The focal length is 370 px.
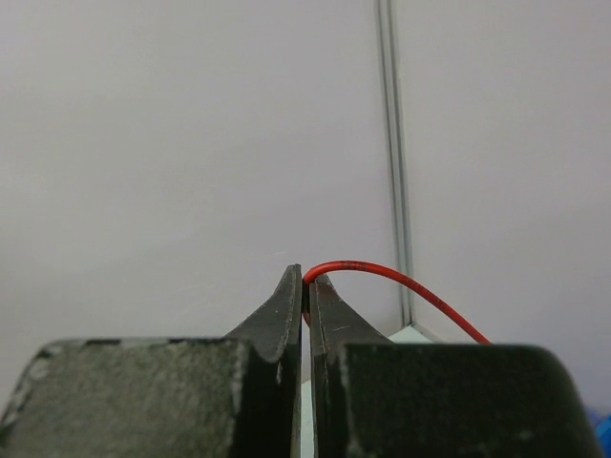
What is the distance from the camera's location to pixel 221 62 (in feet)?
2.13

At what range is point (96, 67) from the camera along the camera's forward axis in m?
0.57

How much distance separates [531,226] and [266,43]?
1.865ft

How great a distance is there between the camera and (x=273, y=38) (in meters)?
0.68

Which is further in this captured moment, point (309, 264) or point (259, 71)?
point (309, 264)

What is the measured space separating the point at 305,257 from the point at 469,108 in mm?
448

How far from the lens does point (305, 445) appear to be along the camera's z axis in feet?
2.47

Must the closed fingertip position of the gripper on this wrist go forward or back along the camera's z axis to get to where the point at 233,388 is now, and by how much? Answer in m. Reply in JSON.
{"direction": "back", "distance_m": 0.116}

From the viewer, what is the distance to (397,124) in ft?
2.73

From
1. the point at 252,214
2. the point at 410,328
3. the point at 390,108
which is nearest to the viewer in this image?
the point at 252,214

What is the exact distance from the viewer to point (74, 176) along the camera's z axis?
60.0 centimetres

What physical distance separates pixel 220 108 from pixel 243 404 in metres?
0.70

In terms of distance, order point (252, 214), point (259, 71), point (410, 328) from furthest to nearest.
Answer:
point (410, 328), point (252, 214), point (259, 71)

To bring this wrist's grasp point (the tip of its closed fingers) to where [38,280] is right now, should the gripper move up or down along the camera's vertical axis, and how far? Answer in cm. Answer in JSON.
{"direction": "down", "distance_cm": 6.5}

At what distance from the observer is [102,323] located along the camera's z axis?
0.69 meters

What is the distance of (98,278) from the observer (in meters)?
0.66

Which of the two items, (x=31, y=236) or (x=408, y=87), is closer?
(x=31, y=236)

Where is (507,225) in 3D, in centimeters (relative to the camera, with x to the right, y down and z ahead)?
(36.1, -1.0, 67.7)

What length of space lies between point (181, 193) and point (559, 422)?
0.71 m

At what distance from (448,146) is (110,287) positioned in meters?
0.70

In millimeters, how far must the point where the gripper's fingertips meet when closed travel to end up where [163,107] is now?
586

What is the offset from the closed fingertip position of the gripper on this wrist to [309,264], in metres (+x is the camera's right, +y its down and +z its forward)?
(0.001, 0.060, 0.715)

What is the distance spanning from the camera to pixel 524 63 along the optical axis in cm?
55.4

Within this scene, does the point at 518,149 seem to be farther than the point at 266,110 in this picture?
No

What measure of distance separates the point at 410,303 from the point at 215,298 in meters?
0.54

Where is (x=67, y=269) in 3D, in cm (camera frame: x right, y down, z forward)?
(-41.7, 6.6, 63.5)

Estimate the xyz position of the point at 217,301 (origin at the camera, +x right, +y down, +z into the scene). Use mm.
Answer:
(-195, 147, 785)
